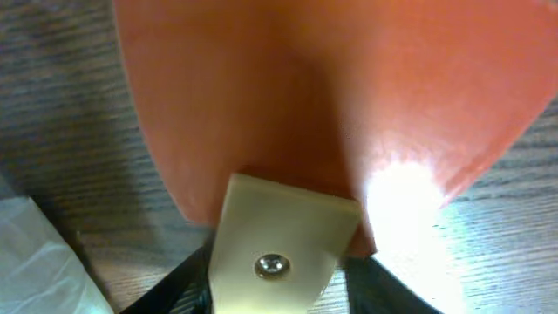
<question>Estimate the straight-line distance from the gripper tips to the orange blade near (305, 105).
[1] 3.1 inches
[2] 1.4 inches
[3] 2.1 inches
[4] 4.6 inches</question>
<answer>3</answer>
